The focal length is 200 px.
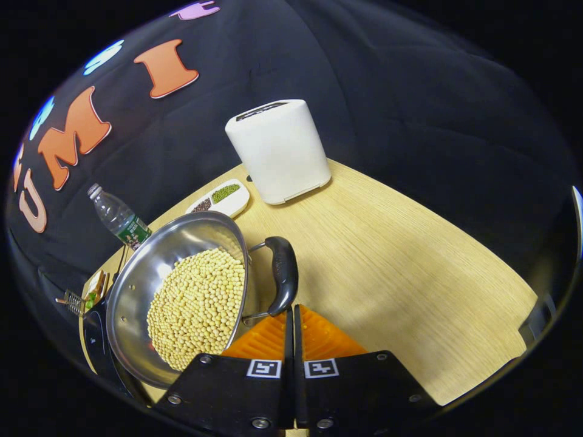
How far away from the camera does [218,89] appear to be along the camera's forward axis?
472 mm

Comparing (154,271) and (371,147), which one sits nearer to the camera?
(154,271)

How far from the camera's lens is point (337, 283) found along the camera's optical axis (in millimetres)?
185

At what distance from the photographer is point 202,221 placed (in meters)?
0.268

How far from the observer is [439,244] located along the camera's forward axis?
16.7 centimetres

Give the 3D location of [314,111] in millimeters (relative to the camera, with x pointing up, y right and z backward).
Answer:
(445, 85, -608)

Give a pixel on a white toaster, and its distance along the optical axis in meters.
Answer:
(278, 149), 0.246 meters

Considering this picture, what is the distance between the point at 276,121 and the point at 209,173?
48.8cm

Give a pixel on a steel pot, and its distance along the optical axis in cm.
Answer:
[140, 284], 24.4 cm

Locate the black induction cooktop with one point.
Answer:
[95,339]

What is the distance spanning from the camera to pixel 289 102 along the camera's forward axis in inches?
8.84

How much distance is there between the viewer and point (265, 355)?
0.074 meters

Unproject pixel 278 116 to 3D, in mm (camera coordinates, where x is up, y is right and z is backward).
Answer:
(149, -17, -217)

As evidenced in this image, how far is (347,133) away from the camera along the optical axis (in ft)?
2.219

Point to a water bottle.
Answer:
[117, 218]

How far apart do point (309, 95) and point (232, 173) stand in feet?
1.399

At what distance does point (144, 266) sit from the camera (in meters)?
0.260

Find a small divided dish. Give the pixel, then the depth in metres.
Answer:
(220,199), 0.402 metres

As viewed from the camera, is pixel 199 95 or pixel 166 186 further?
pixel 166 186

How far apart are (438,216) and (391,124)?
0.501 m

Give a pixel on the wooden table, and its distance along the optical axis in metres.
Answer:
[399, 273], 0.166 metres

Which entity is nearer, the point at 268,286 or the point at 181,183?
the point at 268,286

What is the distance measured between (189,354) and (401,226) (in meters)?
0.310
